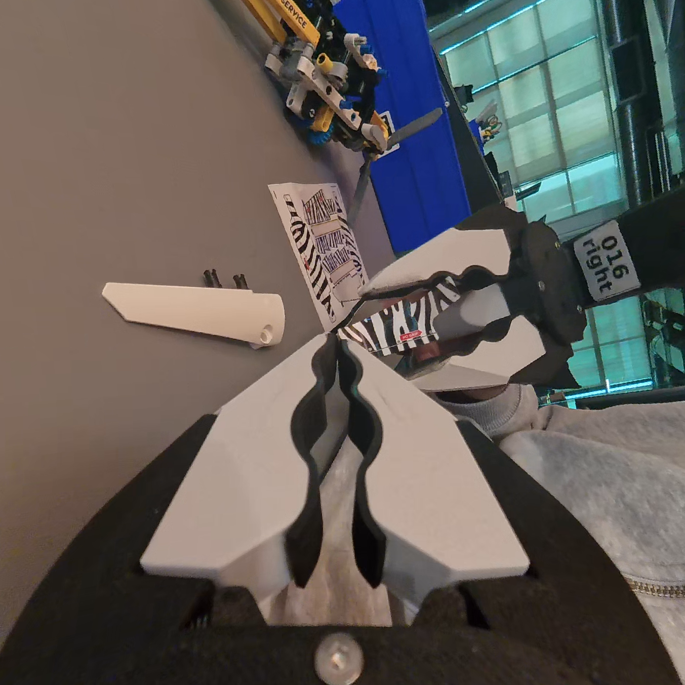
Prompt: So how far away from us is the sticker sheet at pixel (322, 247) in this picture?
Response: around 311 mm

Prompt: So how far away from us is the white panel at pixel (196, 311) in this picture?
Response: around 160 mm

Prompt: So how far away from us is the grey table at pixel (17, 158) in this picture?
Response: around 120 mm

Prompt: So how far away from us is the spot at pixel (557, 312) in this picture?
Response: around 230 mm

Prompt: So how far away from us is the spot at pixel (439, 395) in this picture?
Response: around 323 mm

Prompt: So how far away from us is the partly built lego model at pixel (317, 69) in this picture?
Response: around 290 mm

